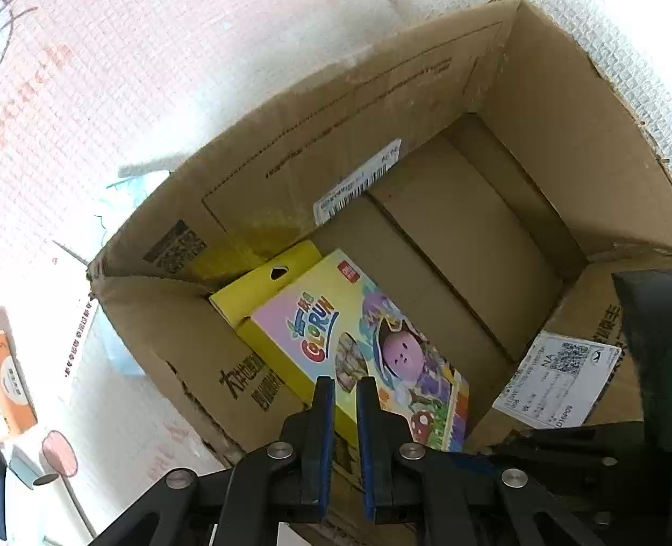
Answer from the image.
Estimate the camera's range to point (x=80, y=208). approximately 23.2 centimetres
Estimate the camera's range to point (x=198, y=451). approximately 22.3 centimetres
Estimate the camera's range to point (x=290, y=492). approximately 6.8 centimetres
